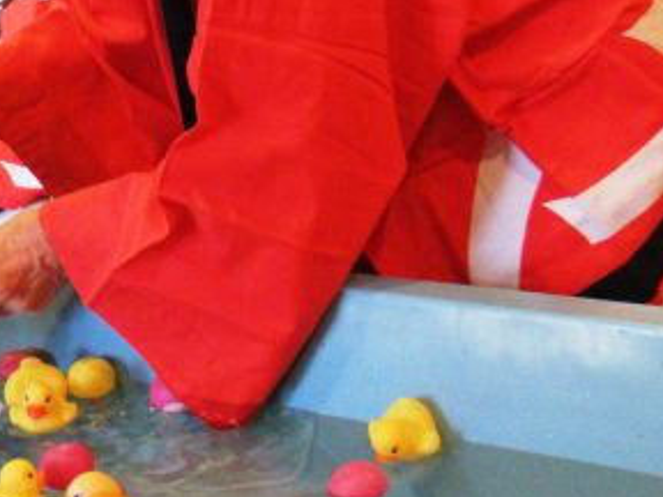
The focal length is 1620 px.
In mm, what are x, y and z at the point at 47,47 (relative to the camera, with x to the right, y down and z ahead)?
(-320, -227, 1805)

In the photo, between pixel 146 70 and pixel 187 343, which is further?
pixel 146 70

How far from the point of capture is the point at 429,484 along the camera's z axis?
55.1 inches

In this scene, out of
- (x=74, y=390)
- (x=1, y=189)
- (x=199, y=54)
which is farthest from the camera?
(x=1, y=189)

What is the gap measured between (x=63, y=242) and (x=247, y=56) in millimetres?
286

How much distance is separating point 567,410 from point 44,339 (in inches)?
25.2

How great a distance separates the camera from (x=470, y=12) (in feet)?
4.70

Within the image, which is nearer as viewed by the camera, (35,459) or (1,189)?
(35,459)

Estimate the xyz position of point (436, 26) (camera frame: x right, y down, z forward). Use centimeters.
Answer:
(9, -19, 143)

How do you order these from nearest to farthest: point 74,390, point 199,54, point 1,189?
point 199,54 → point 74,390 → point 1,189

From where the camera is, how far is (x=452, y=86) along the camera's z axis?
151cm

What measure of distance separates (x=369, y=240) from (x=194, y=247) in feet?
0.63

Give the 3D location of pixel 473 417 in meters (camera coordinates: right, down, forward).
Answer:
(0.12, 0.15, 1.45)

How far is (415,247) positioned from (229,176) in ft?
0.82

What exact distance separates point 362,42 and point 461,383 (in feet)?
1.02

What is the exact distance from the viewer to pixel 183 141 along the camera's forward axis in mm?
1424

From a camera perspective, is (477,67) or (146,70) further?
(146,70)

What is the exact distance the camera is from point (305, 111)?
4.52 feet

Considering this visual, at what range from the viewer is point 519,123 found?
4.88 ft

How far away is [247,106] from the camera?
4.57 ft

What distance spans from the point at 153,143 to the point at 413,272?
41 centimetres

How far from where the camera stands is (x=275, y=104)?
1.39 m

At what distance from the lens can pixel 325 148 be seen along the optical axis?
4.56ft
